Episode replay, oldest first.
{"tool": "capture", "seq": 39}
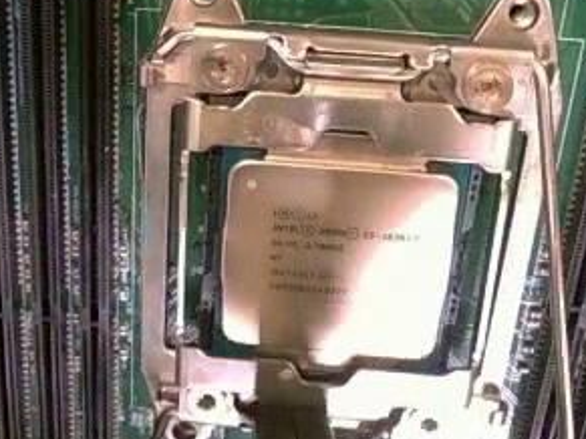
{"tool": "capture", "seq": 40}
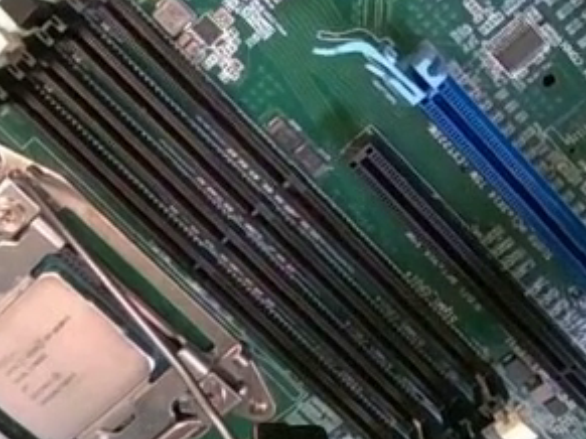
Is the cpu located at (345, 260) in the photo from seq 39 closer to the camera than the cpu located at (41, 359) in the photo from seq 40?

Yes

